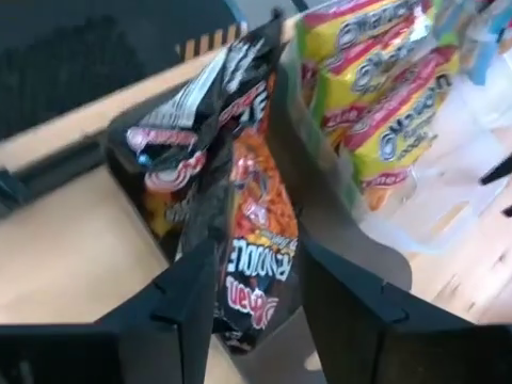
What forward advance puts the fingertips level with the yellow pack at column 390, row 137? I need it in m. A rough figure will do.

0.15m.

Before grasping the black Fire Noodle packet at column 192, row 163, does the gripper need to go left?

Yes.

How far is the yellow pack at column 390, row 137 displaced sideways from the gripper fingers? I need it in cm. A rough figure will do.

Right: 11cm.

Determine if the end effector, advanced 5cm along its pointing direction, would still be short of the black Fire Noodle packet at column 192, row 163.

Yes.

